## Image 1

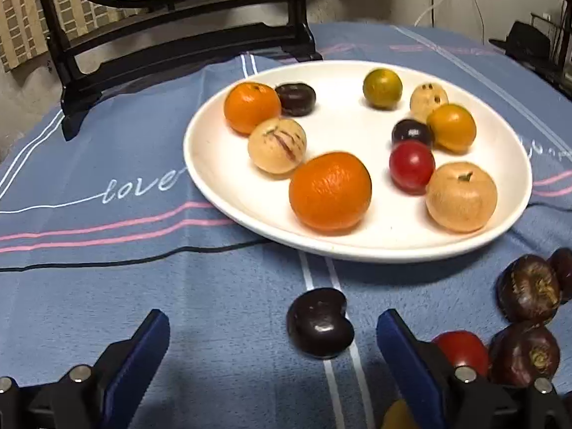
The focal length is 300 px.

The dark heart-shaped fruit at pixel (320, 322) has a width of 25 mm.
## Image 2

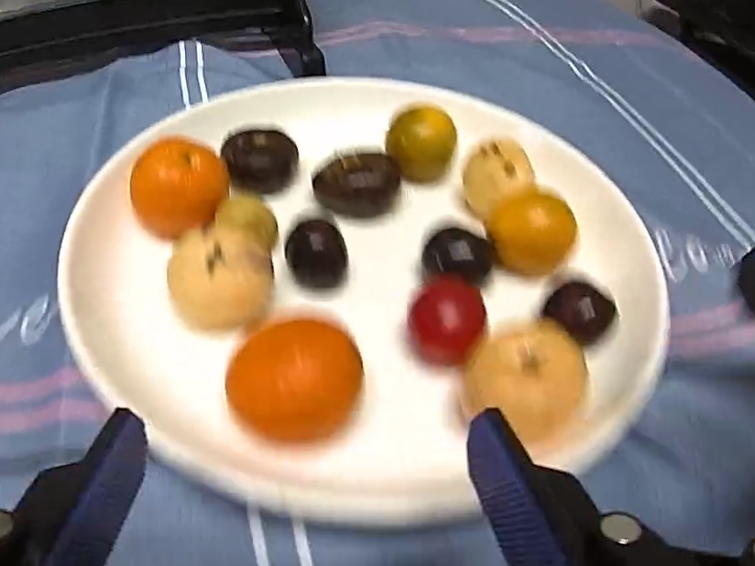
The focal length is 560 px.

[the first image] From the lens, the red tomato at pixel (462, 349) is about 96 mm away.
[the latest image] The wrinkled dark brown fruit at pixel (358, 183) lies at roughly 257 mm from the camera.
